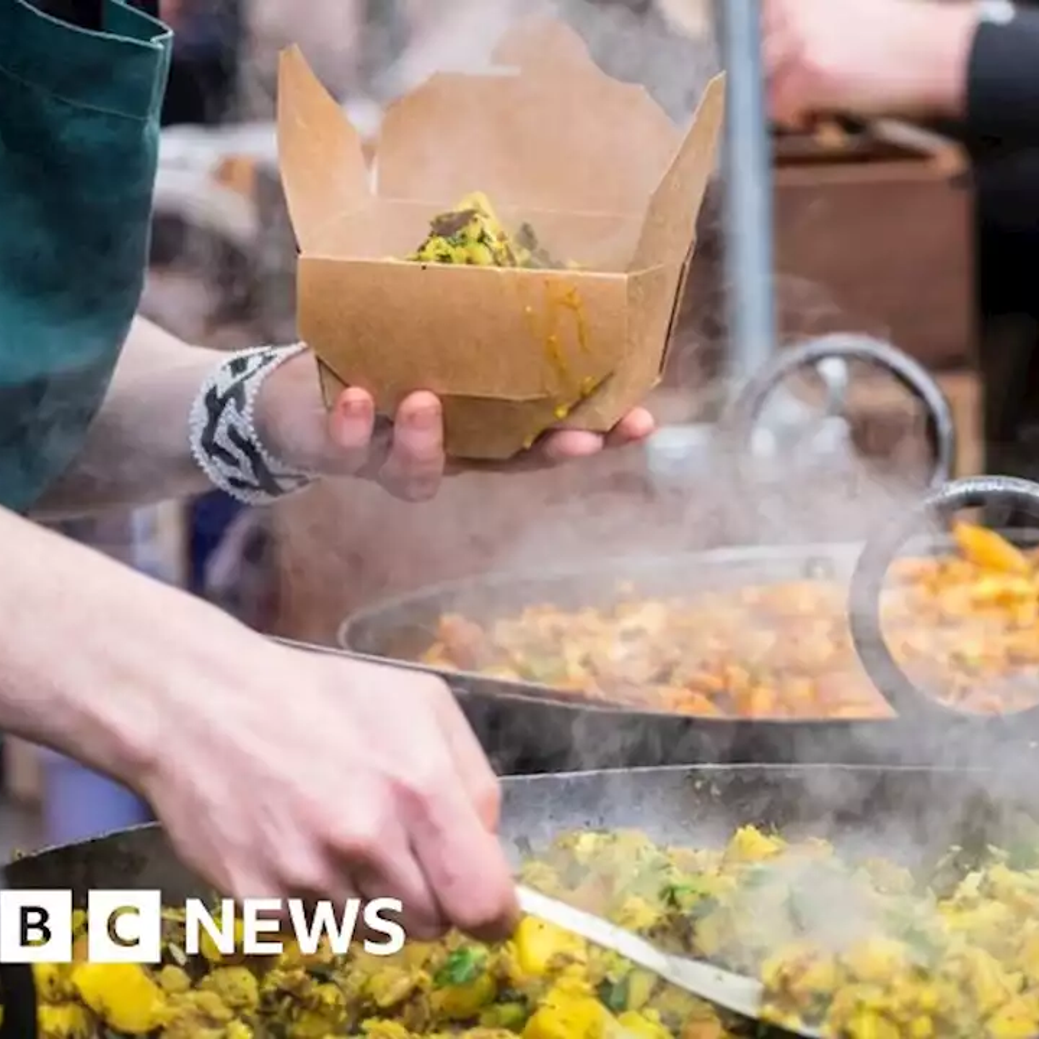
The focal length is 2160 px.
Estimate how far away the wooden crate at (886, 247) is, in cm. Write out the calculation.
Edges: (922, 131), (924, 364)
Physical size ~ 34.4 cm
Size in pixels = sqrt((924 - 922)**2 + (364 - 131)**2) = 233 px
Distance from the camera = focal length * physical size / size in pixels = 2160 * 34.4 / 233 = 318.9 cm
